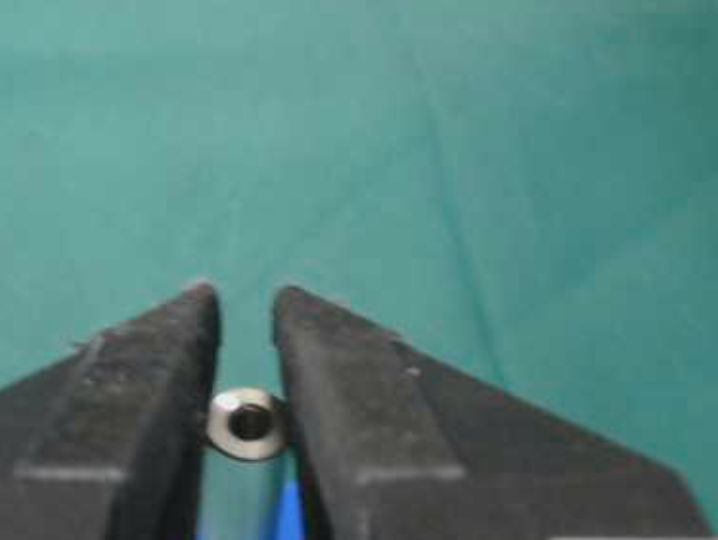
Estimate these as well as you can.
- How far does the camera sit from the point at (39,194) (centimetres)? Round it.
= 29
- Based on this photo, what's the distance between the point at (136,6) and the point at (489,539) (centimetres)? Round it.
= 28
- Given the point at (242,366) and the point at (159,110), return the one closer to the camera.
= point at (242,366)
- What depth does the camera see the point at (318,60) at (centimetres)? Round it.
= 33
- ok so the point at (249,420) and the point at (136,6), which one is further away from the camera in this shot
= point at (136,6)
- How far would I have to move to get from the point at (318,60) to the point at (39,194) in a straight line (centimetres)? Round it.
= 8
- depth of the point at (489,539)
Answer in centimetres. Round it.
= 8
